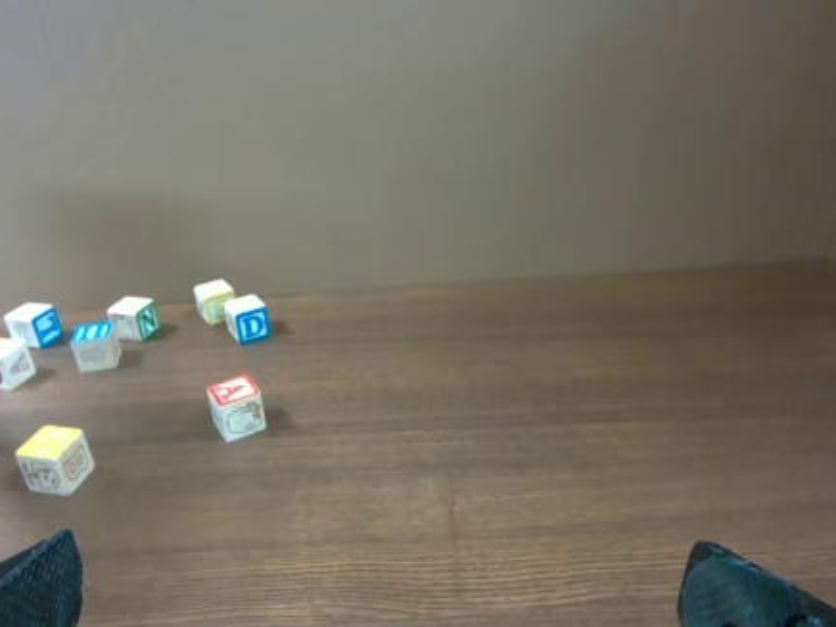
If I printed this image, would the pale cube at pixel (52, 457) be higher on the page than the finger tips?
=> yes
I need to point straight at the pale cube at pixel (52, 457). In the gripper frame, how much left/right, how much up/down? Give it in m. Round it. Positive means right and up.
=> -0.20, -0.15
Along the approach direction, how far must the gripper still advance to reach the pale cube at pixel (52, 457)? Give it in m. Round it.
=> 0.24
